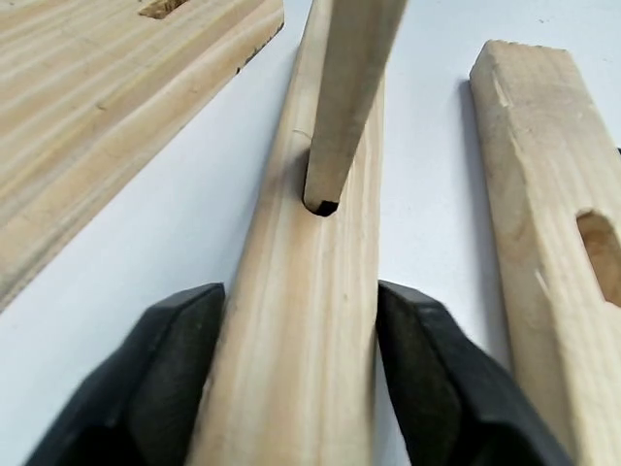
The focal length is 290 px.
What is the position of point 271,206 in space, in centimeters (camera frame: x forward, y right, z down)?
(9.6, -1.2, -1.6)

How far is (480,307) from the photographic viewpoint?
0.110m

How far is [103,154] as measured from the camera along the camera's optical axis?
0.432 feet

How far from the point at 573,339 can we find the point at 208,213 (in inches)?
5.37

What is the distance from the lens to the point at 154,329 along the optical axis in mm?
66

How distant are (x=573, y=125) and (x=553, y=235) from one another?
0.216 ft

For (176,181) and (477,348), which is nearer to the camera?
(477,348)

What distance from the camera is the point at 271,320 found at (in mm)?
80

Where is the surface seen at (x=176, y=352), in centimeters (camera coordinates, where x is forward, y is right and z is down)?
(6.7, -3.0, 2.2)

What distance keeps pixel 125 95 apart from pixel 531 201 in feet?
0.572

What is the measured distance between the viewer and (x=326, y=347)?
7.8 cm

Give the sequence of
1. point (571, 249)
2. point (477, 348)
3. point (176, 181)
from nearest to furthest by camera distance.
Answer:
point (477, 348)
point (571, 249)
point (176, 181)

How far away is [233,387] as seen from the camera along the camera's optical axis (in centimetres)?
7.3

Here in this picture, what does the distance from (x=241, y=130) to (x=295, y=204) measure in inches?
3.47

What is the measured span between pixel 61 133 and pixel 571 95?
228 mm

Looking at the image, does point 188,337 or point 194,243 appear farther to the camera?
point 194,243

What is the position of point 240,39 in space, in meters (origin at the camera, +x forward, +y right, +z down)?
(0.178, -0.041, -0.130)

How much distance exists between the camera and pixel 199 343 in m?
0.077

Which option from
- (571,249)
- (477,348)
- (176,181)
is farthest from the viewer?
(176,181)

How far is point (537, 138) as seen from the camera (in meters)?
0.123

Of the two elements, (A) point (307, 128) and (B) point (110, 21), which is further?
(B) point (110, 21)

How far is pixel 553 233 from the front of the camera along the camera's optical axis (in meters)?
0.101

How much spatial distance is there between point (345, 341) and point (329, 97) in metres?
0.059
